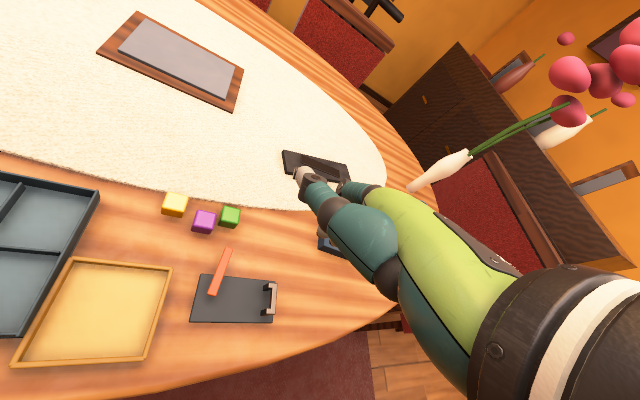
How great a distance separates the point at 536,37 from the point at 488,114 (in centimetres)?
145.6

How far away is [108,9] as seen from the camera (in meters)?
0.505

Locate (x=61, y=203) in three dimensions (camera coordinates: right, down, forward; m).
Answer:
(-0.355, 0.005, 0.313)

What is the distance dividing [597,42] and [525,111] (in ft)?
1.964

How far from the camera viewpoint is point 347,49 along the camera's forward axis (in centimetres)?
117.8

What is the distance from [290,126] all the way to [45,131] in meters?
0.476

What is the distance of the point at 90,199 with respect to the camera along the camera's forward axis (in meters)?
0.332

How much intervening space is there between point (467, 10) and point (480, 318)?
138.94 inches

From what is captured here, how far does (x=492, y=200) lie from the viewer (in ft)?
4.033

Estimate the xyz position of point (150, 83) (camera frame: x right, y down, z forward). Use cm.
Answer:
(-35.5, -24.4, 47.7)

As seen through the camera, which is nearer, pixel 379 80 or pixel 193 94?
pixel 193 94

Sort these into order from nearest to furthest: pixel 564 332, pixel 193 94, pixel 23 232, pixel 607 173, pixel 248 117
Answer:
pixel 564 332
pixel 23 232
pixel 193 94
pixel 248 117
pixel 607 173

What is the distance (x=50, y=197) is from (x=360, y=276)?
0.562m

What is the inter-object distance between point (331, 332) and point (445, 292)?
44.6 centimetres

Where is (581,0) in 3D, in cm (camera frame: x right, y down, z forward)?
(234.6, -179.0, 204.3)

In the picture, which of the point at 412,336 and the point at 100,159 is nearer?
the point at 100,159

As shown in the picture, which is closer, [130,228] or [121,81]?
[130,228]

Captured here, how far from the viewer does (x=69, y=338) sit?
0.863ft

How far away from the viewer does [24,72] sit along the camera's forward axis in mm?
360

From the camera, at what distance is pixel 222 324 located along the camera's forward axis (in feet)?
1.168

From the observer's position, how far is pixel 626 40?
1.672 ft

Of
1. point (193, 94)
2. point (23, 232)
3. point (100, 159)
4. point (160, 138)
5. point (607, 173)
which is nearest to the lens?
point (23, 232)

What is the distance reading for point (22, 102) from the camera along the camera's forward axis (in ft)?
1.116
